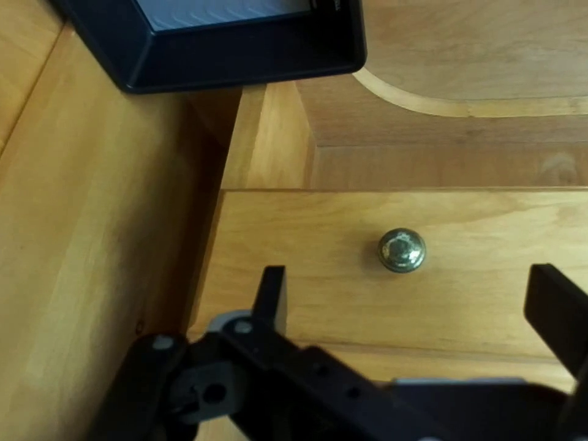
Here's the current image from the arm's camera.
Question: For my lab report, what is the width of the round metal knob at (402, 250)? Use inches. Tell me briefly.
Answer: Around 0.9 inches across.

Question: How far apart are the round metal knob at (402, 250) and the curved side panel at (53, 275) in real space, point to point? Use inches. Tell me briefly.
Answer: They're about 8.0 inches apart.

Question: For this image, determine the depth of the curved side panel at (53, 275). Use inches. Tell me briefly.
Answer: I'd estimate 10.3 inches.

